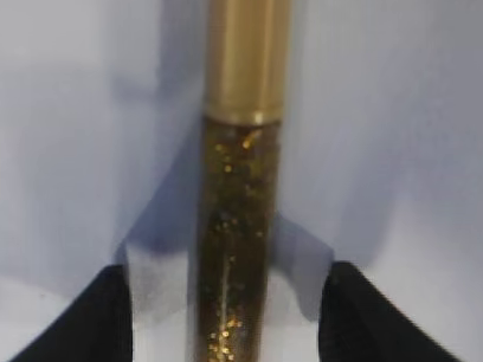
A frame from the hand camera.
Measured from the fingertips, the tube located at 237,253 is 0.7in away.
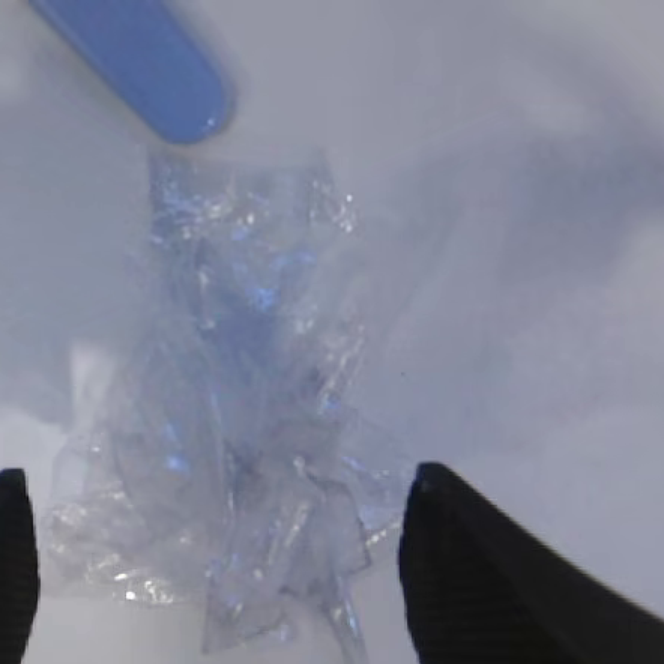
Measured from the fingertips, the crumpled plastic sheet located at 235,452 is 1.4in away.
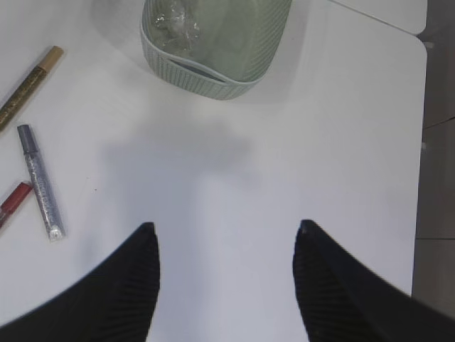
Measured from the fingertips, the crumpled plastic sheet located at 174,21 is 14.4in away.
